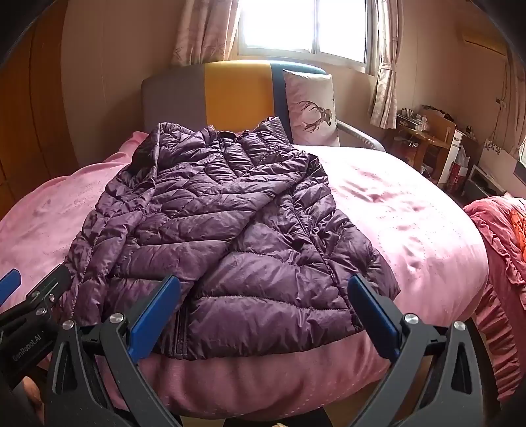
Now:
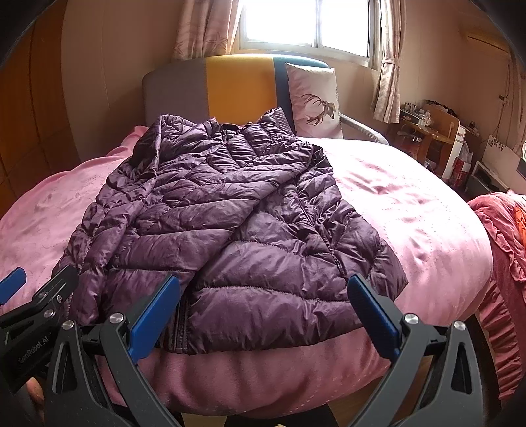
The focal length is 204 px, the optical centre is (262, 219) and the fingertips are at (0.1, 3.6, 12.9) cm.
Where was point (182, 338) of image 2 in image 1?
[182, 344]
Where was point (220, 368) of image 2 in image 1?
[219, 373]
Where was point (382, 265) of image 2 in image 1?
[375, 275]
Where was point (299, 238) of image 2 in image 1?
[294, 248]
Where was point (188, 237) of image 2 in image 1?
[187, 248]
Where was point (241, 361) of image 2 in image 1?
[238, 366]
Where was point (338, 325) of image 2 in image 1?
[330, 332]
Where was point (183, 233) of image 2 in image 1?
[182, 244]
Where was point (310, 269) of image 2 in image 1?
[304, 279]
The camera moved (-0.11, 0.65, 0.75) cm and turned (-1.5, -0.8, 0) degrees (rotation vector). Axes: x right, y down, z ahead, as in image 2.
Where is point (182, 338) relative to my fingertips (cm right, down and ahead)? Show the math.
In image 1: (182, 344)
Lens distortion: too large to triangulate
Depth by eye ≈ 13.0 cm
Right of the camera ≈ -6.2 cm
Down from the camera ≈ 9.3 cm
Offset = (right, down, depth) - fingertips = (-6.2, 9.3, 13.0) - (0.1, 3.6, 12.9) = (-6.3, 5.7, 0.1) cm
Between the fingers? no
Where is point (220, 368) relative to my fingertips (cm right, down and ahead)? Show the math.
In image 1: (219, 373)
Lens distortion: too large to triangulate
Depth by eye ≈ 14.0 cm
Right of the camera ≈ -3.7 cm
Down from the camera ≈ 13.2 cm
Offset = (right, down, depth) - fingertips = (-3.7, 13.2, 14.0) - (0.1, 3.6, 12.9) = (-3.8, 9.6, 1.1) cm
Between the fingers? no
